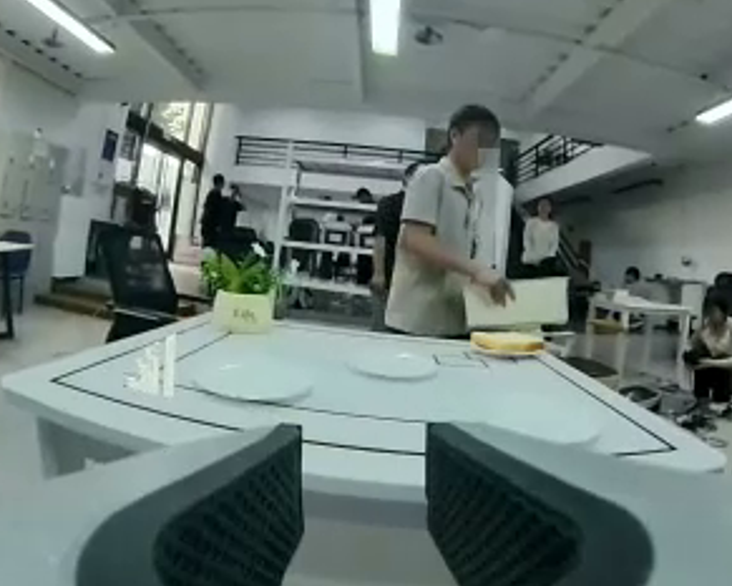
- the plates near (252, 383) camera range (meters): 0.5
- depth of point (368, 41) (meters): 2.9
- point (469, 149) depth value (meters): 1.3
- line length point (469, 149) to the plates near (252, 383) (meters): 1.2
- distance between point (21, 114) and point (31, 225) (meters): 1.3
